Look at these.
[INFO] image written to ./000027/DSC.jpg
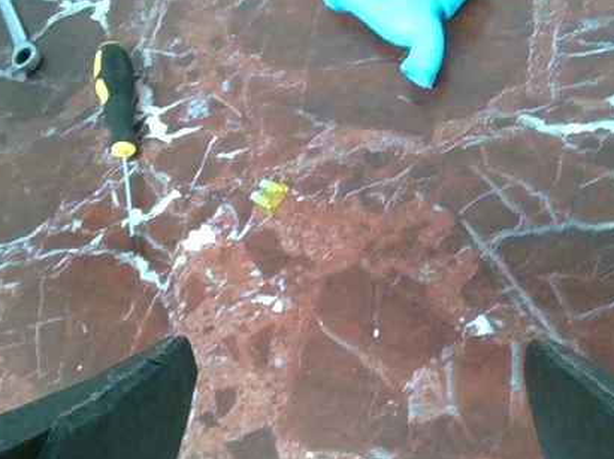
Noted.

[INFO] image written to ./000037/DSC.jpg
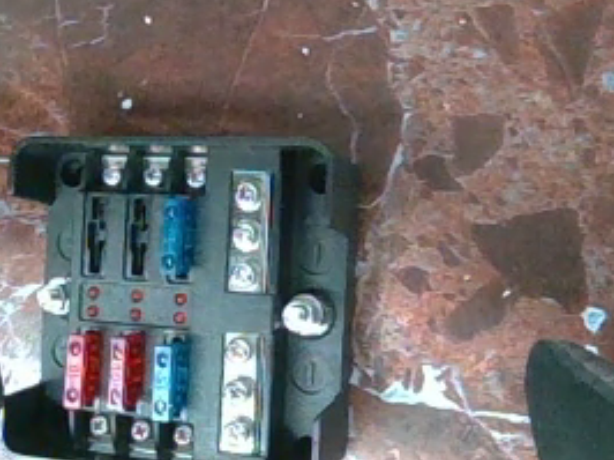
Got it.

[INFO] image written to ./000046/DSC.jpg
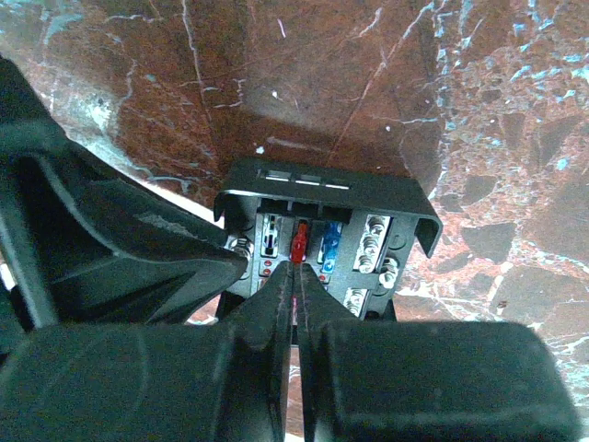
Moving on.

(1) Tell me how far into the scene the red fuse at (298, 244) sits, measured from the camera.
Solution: 14.9 centimetres.
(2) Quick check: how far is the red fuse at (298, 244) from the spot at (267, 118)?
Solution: 5.4 centimetres.
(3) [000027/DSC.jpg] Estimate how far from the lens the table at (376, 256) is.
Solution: 30.4 centimetres.
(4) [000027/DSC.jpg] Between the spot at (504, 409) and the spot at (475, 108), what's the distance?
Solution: 16.1 centimetres.
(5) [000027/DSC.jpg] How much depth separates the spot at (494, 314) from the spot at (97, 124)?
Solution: 15.6 centimetres.
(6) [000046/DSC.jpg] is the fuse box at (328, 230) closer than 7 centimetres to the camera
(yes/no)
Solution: No.
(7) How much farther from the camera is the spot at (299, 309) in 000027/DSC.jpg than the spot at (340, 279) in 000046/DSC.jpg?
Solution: 14.7 centimetres.
